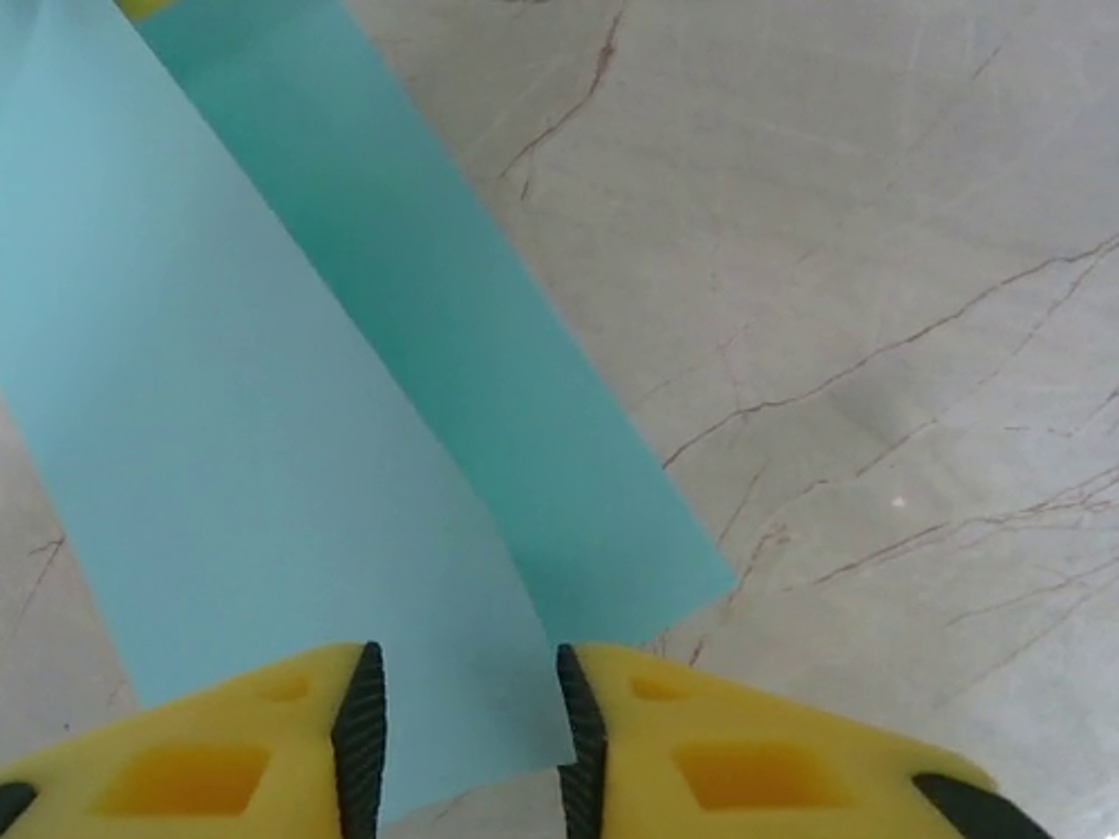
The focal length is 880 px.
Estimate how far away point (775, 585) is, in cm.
11.7
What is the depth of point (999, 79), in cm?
11.4
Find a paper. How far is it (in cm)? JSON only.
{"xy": [267, 52], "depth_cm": 15.3}
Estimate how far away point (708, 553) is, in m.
0.121
